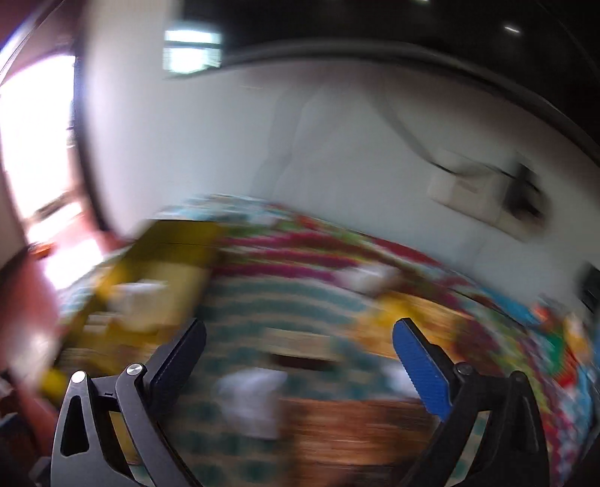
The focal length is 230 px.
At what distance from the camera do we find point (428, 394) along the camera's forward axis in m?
0.066

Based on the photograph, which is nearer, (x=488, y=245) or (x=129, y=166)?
(x=488, y=245)

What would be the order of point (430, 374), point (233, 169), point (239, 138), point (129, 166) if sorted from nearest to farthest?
point (430, 374), point (239, 138), point (233, 169), point (129, 166)

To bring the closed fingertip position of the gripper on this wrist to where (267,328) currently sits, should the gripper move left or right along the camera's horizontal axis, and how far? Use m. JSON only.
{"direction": "left", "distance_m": 0.038}

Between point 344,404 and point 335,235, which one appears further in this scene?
point 335,235

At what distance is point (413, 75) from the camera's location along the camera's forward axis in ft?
0.749

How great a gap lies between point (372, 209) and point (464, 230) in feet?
0.547

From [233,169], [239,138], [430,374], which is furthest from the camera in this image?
[233,169]

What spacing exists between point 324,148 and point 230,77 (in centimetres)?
27.2

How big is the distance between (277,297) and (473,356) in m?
0.283

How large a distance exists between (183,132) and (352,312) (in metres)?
0.621

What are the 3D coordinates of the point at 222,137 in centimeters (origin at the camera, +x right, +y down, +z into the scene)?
(-17.8, -27.2, 46.6)

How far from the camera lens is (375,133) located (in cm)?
31.2

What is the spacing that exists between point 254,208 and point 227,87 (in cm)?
28.6

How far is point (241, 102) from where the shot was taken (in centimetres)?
39.4

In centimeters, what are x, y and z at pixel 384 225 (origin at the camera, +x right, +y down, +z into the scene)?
(15.0, -5.1, 38.5)

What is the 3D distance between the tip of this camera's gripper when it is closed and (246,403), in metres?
0.096

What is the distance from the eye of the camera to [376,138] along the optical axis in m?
0.316

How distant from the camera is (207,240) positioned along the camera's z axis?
366 millimetres

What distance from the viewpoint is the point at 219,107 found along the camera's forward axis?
42.5 centimetres

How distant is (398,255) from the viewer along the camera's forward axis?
345mm

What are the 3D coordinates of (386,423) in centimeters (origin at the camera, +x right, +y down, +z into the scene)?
(6.3, 12.2, 12.5)

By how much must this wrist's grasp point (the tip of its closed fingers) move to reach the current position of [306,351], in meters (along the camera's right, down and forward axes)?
(0.006, 0.056, 0.079)

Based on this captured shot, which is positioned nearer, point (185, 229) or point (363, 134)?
point (363, 134)

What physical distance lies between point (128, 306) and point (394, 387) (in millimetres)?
302

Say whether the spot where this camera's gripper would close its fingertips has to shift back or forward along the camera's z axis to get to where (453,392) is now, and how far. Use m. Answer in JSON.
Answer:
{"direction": "back", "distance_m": 0.075}

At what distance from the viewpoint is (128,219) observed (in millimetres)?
1151
